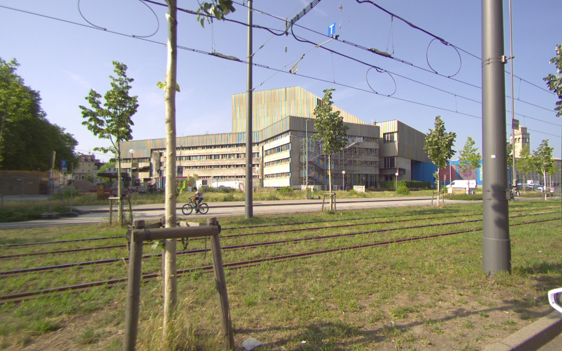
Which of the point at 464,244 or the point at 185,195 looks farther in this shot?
the point at 185,195

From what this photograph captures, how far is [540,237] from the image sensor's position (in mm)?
7835

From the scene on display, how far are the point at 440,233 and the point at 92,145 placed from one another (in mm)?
11859

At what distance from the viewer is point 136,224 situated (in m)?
10.3

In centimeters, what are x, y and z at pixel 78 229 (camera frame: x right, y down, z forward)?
(-667, 163, 940)

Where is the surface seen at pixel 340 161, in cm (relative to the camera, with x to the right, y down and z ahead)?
(1324, -371, 6688)

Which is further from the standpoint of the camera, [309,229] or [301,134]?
[301,134]

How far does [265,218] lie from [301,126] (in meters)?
52.1

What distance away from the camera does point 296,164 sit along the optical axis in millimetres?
61837

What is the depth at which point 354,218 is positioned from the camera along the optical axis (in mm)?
12343

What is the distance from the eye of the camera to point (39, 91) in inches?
2301

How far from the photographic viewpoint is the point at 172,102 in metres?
2.39

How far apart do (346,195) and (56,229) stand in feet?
93.6

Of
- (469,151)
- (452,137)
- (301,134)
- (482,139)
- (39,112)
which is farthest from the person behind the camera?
(39,112)

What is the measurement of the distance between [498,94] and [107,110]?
37.6 feet

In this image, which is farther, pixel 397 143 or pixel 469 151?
pixel 397 143

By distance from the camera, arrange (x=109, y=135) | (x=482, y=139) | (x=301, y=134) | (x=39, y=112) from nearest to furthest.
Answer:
(x=482, y=139)
(x=109, y=135)
(x=301, y=134)
(x=39, y=112)

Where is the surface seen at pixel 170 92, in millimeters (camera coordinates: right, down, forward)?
(-934, -676, 2387)

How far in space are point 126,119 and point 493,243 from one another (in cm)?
1206

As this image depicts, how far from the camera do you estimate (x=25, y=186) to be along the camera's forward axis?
36419 millimetres

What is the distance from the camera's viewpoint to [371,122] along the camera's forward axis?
70.6 meters

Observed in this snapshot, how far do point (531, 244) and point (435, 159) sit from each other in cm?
1546

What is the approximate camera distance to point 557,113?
7932mm
